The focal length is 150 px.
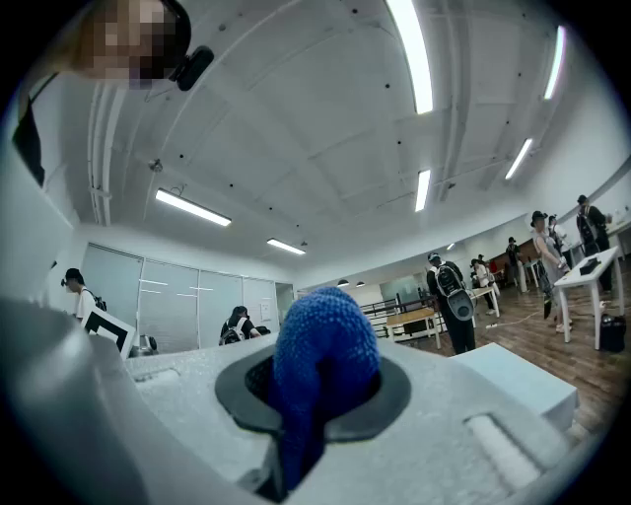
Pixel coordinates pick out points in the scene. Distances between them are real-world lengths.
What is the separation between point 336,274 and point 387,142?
12.014 feet

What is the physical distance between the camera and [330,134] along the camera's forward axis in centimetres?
193.9

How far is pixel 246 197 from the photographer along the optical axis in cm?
282.1

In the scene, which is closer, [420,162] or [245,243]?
[420,162]

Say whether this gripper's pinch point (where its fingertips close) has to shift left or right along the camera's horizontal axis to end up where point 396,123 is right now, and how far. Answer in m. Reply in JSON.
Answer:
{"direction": "right", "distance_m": 1.262}

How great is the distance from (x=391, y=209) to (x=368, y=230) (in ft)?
3.023

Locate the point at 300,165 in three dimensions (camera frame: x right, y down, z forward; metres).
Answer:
(-0.302, -1.578, 2.407)

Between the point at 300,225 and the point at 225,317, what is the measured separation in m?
2.984

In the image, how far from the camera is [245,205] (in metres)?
2.952

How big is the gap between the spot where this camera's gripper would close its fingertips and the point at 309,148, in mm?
2692

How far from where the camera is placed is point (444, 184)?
111.64 inches

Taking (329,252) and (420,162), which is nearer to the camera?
(420,162)

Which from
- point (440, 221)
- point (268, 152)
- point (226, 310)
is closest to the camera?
point (268, 152)

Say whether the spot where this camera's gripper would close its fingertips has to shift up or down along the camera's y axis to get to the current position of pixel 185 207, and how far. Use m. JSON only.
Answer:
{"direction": "up", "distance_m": 0.706}

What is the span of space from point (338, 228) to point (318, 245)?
0.892 m

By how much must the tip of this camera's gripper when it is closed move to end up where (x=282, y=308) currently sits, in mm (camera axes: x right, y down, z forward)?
(-1099, 1696, 4397)

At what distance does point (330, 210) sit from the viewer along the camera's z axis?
378.1 centimetres

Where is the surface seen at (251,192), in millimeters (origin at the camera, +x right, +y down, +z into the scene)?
(-1339, -1247, 2773)

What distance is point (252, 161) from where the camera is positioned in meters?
2.147

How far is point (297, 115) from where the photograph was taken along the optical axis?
160.9 cm

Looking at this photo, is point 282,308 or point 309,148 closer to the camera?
point 309,148

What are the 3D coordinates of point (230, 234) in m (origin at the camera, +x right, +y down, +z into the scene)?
(-2.203, -0.489, 3.426)

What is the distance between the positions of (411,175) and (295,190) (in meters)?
2.589

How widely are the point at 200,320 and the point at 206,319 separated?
0.124 m

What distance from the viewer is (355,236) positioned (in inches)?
177.34

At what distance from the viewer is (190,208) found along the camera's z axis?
1.699m

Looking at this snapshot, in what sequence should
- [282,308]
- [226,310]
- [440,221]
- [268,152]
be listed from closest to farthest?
1. [268,152]
2. [226,310]
3. [440,221]
4. [282,308]
